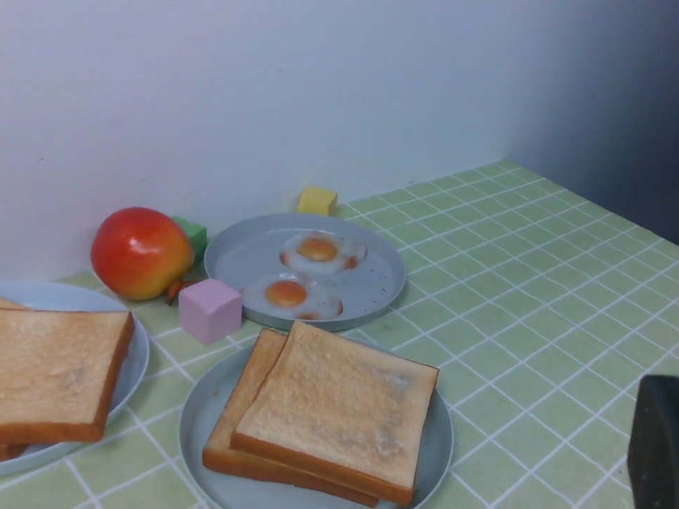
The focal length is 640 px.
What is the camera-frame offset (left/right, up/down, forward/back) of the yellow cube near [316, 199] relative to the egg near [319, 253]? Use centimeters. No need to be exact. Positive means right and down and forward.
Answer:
-1, -6, 5
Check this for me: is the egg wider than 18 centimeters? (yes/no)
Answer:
no
